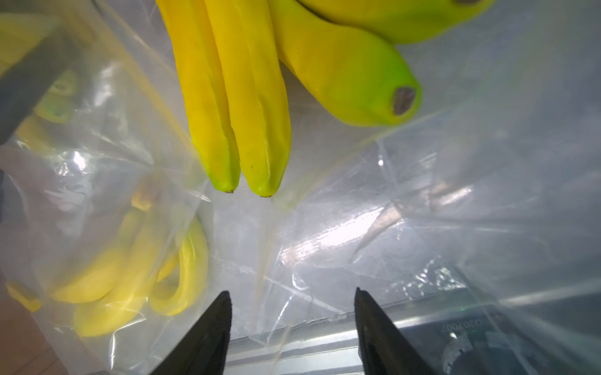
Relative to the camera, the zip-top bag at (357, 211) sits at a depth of 179mm.
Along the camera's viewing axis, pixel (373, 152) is 163mm out.
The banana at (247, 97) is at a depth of 108mm.
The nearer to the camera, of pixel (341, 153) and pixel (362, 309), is pixel (362, 309).
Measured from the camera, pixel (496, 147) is 138mm away.
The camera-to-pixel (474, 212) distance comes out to 151mm.
